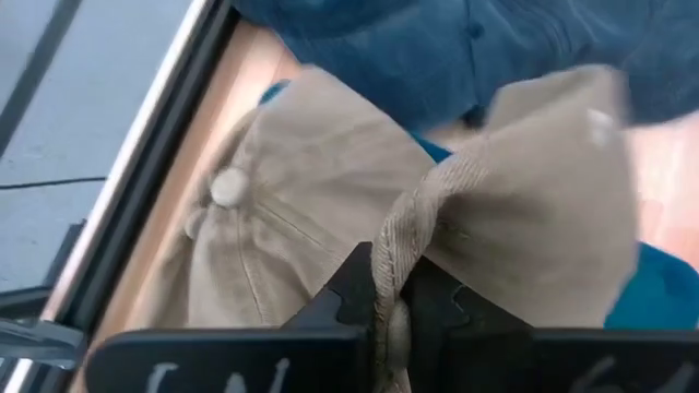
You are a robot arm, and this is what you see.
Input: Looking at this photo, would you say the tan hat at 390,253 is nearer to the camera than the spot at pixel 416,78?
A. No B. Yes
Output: B. Yes
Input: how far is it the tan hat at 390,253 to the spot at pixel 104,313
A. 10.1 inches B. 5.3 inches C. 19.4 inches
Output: A. 10.1 inches
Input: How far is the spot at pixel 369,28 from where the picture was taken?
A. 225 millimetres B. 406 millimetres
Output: A. 225 millimetres
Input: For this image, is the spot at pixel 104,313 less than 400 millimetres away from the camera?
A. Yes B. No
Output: A. Yes
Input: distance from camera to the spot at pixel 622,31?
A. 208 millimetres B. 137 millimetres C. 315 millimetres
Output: A. 208 millimetres
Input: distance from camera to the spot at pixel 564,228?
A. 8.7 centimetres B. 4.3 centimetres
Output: A. 8.7 centimetres
